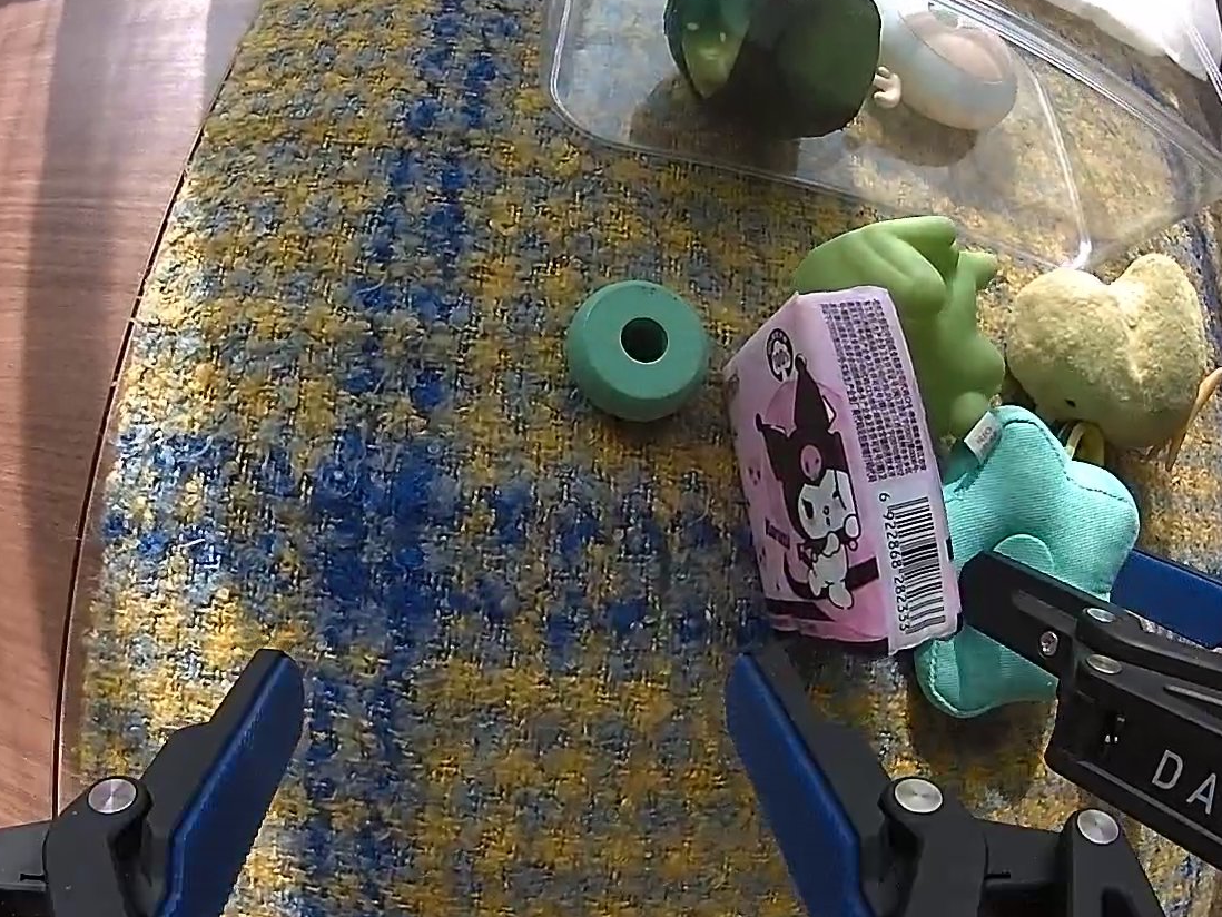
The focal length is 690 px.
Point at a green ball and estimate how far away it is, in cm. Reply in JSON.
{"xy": [634, 345], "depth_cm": 16.7}
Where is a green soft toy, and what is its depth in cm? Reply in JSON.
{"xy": [932, 279], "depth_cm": 13.3}
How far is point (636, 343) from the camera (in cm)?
16.7
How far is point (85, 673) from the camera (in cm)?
15.7
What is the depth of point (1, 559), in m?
0.161
